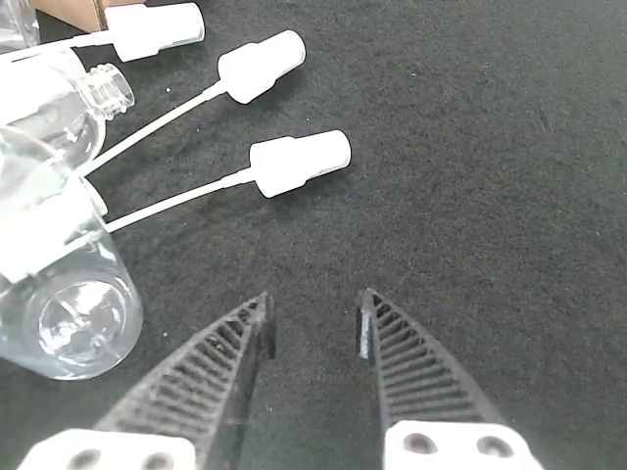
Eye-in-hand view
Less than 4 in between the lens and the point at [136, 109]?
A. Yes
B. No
B
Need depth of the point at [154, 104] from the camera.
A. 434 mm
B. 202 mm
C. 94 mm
B
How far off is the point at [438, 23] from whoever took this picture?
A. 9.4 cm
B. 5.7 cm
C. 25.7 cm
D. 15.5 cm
C
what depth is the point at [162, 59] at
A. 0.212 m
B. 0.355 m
A
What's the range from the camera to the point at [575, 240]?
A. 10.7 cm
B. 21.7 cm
B
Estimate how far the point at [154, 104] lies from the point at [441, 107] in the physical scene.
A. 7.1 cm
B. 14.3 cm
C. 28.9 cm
B
